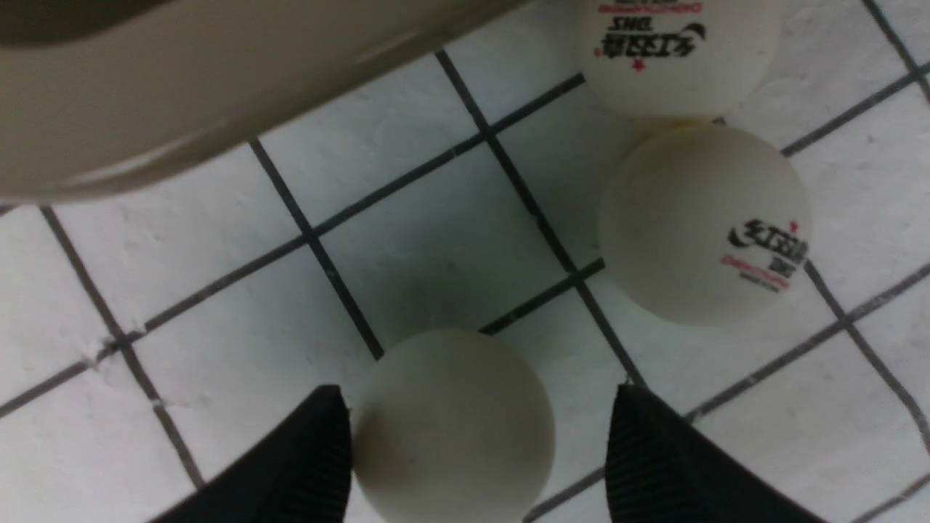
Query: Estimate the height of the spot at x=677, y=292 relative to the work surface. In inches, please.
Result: It's 1.0 in up.
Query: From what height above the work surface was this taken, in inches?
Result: The camera is at 5.8 in.
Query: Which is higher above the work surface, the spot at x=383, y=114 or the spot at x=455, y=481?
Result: The spot at x=455, y=481 is higher.
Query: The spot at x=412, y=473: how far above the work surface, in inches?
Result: Its height is 1.4 in.
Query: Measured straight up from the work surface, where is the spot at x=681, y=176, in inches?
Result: It's 1.4 in up.
